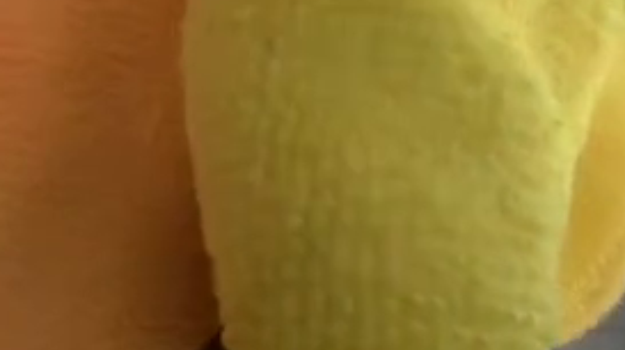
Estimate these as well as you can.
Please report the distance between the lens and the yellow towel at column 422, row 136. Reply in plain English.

The yellow towel at column 422, row 136 appears at a camera distance of 0.068 m.

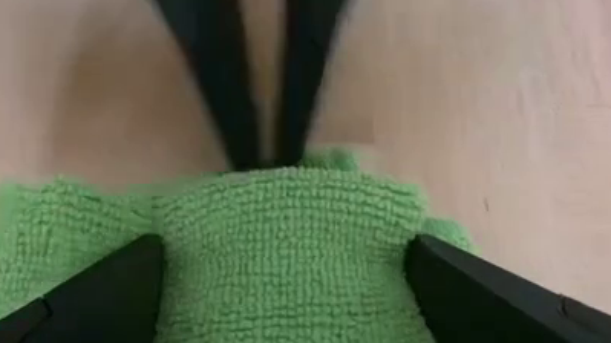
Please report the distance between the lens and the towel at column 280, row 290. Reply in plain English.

The towel at column 280, row 290 appears at a camera distance of 0.101 m.

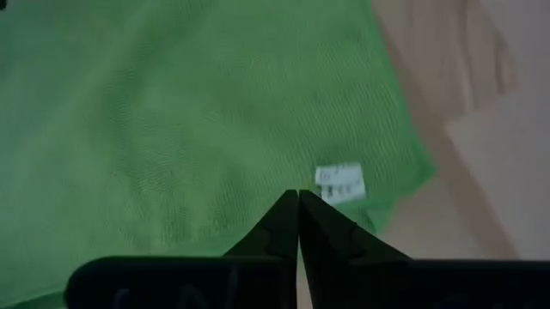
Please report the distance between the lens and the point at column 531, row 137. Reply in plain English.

The point at column 531, row 137 appears at a camera distance of 0.137 m.

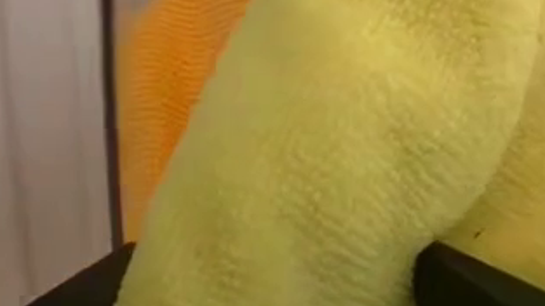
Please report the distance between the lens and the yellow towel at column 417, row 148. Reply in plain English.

The yellow towel at column 417, row 148 appears at a camera distance of 0.095 m.

